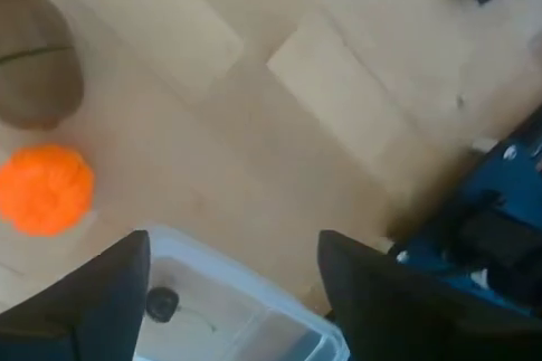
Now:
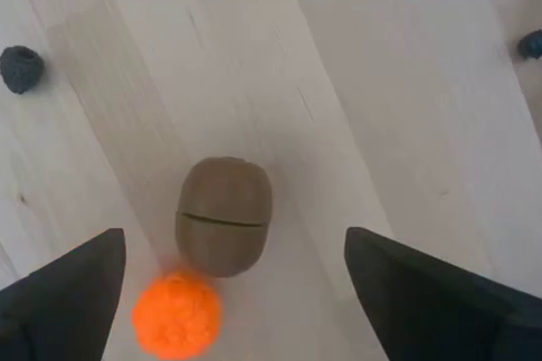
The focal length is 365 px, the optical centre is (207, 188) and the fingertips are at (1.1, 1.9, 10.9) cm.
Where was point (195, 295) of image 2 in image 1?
[44, 157]
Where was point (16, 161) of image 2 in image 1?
out of view
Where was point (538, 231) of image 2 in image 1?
out of view
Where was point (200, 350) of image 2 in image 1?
[81, 205]
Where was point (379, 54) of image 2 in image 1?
out of view
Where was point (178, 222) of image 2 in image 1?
out of view
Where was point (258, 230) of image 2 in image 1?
[61, 51]
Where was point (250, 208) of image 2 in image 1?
[36, 29]
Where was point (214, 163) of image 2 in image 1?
out of view
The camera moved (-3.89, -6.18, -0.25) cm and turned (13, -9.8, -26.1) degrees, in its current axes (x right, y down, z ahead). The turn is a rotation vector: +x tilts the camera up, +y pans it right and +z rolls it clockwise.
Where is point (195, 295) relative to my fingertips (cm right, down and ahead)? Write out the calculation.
In image 1: (44, 157)
Lens distortion: small
Corrected for the turn = (44, 157) rotated by (-13, 9.8, 26.1) degrees = (124, 186)
Disparity in y = 186 - 295 = -109 px
Pixels from centre = 186 - 188 = -2 px
Depth = (focal length · move down - pixels from centre · move ahead) / disparity = (365 · (-6.18) - (-2) · (-0.25)) / (-109) = (-2255.7 - 0.5) / (-109) = -2256.2 / (-109) = 20.7 cm
Right of the camera = (x - centre x) · depth / focal length = (195 - 207) · 20.7 / 365 = -0.7 cm
Down from the camera = (y - centre y) · depth / focal length = (295 - 188) · 20.7 / 365 = 6.1 cm
Offset = (right, down, depth) - fingertips = (-0.7, 6.1, 20.7) - (1.1, 1.9, 10.9) = (-1.8, 4.2, 9.8) cm
Would closing now pinch that exact spot? no
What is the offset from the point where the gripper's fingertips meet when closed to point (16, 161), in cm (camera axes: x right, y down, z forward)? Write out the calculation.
In image 1: out of view, so can't triangulate
Estimated depth ≈ 23.0 cm
Right of the camera ≈ -12.2 cm
Down from the camera ≈ -1.7 cm
Offset = (right, down, depth) - fingertips = (-12.2, -1.7, 23.0) - (1.1, 1.9, 10.9) = (-13.3, -3.6, 12.1) cm
Would closing now pinch that exact spot? no
